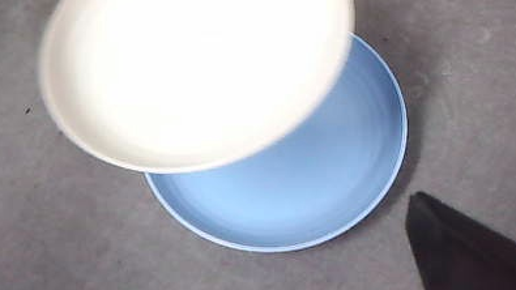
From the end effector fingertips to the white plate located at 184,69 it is 26.9 centimeters.
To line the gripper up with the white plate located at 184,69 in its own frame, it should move 0.4 centimeters to the left and 6.8 centimeters down.
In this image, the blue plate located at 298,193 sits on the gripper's right.
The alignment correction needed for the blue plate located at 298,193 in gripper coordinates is 7.8 centimeters to the right and 16.7 centimeters down.
